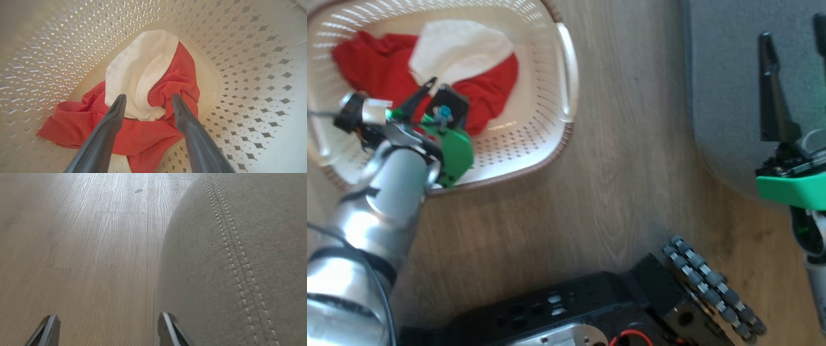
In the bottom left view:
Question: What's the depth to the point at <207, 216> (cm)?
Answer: 26.4 cm.

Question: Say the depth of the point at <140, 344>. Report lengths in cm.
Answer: 50.0 cm.

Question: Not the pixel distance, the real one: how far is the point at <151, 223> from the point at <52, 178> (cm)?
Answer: 52.4 cm.

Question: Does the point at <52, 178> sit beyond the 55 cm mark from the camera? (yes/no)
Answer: Yes.

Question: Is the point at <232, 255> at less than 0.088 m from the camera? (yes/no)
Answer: No.

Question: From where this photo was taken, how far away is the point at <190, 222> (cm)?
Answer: 28.8 cm.

